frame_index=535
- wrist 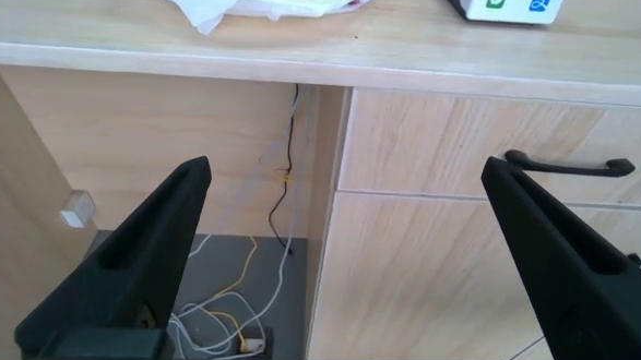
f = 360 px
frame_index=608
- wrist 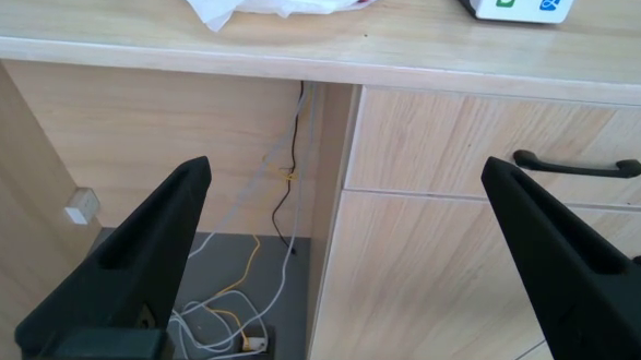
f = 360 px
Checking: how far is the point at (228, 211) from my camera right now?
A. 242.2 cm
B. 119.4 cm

B. 119.4 cm

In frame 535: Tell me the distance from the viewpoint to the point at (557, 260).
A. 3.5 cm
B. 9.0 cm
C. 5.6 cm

B. 9.0 cm

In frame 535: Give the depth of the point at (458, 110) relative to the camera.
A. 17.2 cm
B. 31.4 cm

B. 31.4 cm

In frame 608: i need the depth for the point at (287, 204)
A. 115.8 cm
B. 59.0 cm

A. 115.8 cm

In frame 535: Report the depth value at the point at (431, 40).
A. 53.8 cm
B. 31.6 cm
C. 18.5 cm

B. 31.6 cm

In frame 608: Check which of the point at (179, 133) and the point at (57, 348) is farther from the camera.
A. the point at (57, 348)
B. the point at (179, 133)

B. the point at (179, 133)

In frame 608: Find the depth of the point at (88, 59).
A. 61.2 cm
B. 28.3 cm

B. 28.3 cm

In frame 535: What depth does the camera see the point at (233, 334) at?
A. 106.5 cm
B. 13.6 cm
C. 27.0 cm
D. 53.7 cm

A. 106.5 cm

